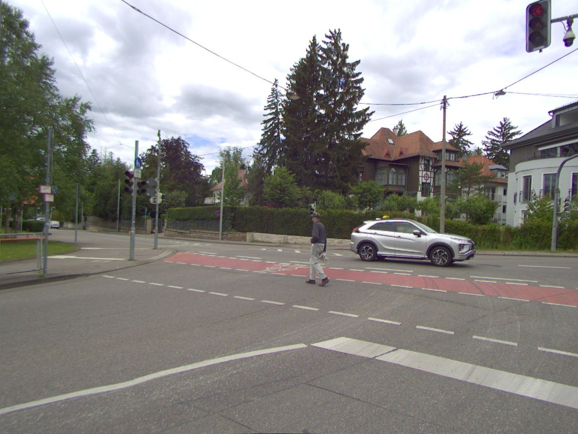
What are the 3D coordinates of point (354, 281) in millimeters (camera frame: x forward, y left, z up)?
(8626, -1578, -1488)

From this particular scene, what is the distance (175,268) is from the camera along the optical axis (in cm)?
1038

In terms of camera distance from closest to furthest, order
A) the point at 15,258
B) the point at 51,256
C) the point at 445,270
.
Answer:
the point at 445,270 < the point at 15,258 < the point at 51,256

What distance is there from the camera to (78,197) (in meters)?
22.2

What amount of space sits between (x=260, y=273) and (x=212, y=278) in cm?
139

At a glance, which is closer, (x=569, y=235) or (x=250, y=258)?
(x=250, y=258)

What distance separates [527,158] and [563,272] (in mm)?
27214

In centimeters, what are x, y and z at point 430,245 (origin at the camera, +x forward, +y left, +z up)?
(1311, -516, -98)

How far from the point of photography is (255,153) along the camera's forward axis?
61265 mm

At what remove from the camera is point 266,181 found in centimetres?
3415

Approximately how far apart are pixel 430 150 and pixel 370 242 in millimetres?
43151

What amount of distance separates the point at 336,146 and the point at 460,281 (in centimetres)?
3467

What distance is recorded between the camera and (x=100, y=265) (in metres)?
10.8

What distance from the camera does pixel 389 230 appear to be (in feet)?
44.7

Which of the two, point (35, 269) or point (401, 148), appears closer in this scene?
point (35, 269)

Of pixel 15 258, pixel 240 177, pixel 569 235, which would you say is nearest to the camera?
pixel 15 258

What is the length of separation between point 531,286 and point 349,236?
701 cm

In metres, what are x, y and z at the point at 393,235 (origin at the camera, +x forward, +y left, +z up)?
(13.50, -3.94, -0.68)

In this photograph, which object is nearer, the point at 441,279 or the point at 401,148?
the point at 441,279

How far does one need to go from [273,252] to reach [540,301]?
10943mm

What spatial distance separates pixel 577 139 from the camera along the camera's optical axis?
32.0 metres

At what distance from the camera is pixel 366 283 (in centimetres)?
825

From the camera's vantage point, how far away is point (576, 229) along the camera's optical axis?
23.5 meters
